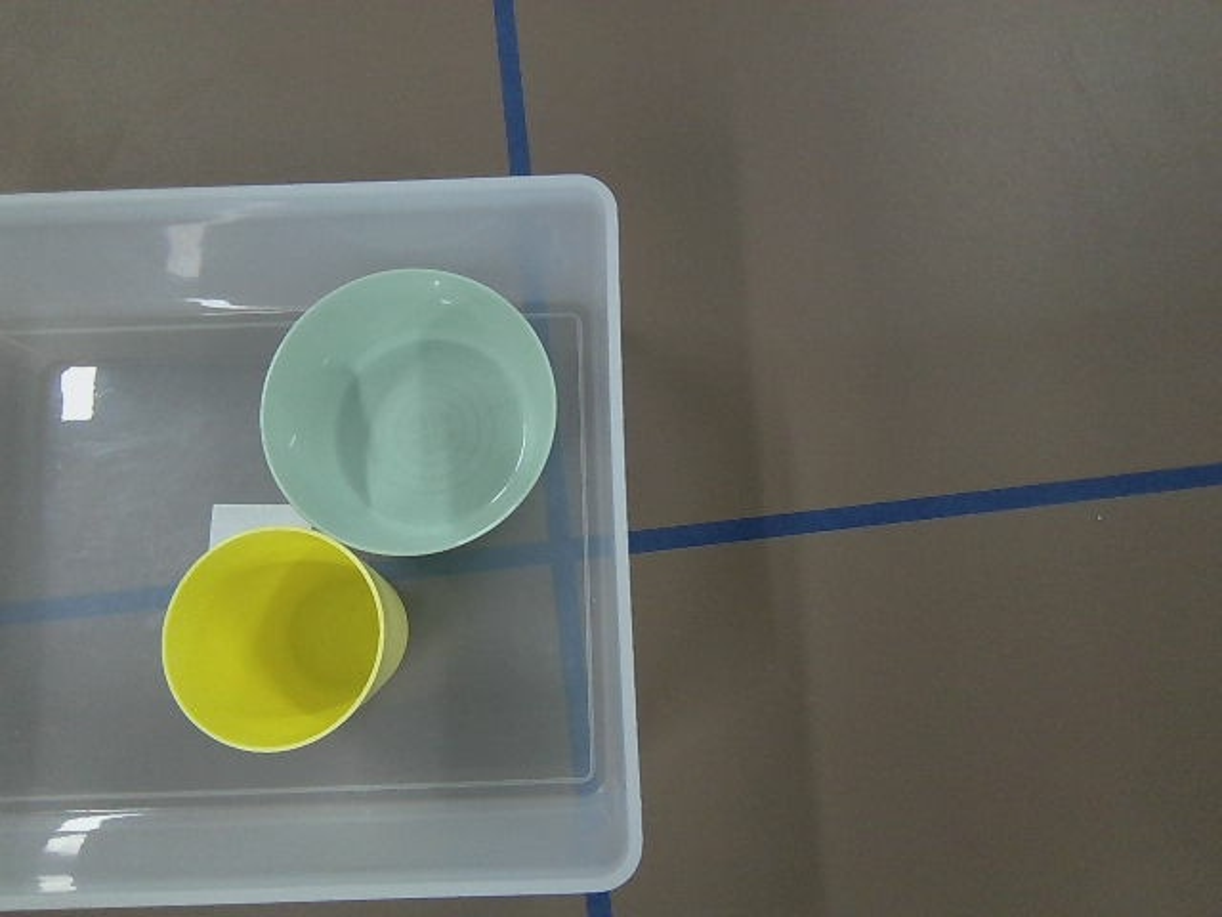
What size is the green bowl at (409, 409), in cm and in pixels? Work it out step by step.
Actual size ≈ 12.2 cm
Edge pixels: (260, 412), (554, 412)
Size in the image = 554 − 260 = 294 px
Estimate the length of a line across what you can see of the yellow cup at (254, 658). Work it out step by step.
Actual size ≈ 9.3 cm
Edge pixels: (192, 721), (355, 558)
Size in the image = √((355 − 192)² + (721 − 558)²) = 231 px
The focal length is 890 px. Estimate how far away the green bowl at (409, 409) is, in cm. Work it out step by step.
Distance = focal length × actual size / size in the image = 890 × 12.2 / 294 = 36.9 cm
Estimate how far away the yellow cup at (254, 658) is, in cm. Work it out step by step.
Distance = focal length × actual size / size in the image = 890 × 9.3 / 231 = 35.8 cm
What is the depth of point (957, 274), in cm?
42.0
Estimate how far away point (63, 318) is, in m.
0.41
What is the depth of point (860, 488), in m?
0.40
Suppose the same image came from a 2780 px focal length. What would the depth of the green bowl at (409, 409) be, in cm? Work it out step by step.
Distance = focal length × actual size / size in the image = 2780 × 12.2 / 294 = 115.4 cm
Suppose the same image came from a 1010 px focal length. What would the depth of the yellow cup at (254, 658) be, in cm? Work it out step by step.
Distance = focal length × actual size / size in the image = 1010 × 9.3 / 231 = 40.7 cm
